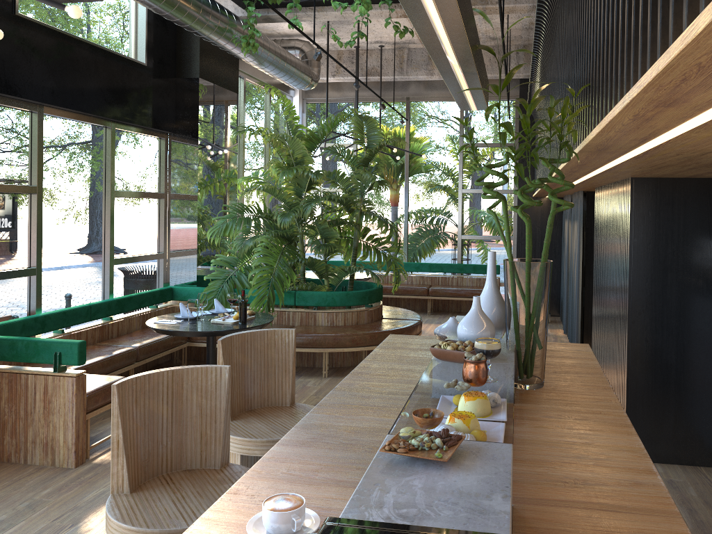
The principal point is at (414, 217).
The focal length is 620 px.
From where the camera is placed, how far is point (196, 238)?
23.6 feet

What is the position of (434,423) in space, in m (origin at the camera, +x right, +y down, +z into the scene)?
(0.05, 0.52, 1.58)

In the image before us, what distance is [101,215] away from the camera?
620 centimetres

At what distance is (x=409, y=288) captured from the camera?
1044 cm

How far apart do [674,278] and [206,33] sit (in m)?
4.91

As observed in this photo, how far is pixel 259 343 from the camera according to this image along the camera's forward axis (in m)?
3.27

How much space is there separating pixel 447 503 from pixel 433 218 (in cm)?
986

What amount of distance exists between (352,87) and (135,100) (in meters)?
5.13

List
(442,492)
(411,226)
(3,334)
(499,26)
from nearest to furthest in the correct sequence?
(442,492)
(3,334)
(499,26)
(411,226)

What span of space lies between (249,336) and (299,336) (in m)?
3.24

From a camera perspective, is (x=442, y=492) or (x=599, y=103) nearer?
(x=442, y=492)

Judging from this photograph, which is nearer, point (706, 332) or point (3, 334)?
point (706, 332)

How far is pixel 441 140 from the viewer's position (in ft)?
36.1

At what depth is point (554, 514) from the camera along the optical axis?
1.47 metres

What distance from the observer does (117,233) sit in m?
6.46

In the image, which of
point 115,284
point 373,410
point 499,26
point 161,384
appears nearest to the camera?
point 373,410

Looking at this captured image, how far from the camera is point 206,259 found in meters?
7.42

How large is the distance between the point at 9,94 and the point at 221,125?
298 cm

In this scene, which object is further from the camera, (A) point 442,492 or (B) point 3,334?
(B) point 3,334

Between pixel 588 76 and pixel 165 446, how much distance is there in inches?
88.8

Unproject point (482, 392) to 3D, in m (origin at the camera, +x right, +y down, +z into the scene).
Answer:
(0.21, 0.55, 1.93)

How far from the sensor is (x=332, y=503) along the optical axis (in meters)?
1.50

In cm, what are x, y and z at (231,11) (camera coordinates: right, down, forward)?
(-212, -238, 712)
